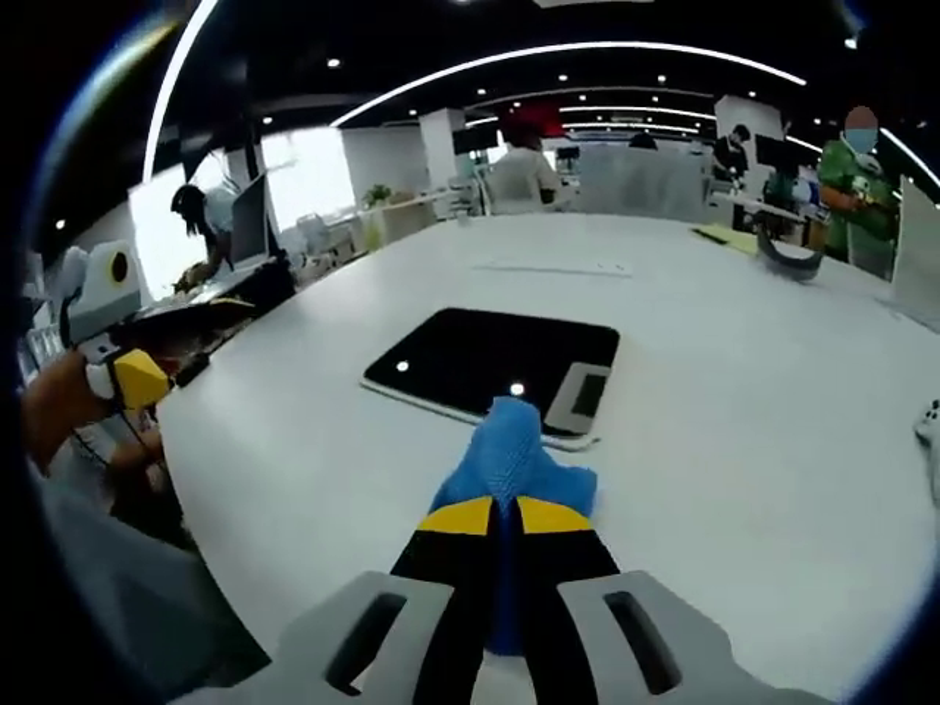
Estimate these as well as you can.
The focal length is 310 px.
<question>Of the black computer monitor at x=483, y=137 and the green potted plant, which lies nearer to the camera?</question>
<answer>the black computer monitor</answer>
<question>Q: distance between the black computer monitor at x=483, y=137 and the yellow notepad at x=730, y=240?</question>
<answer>about 3.525m</answer>
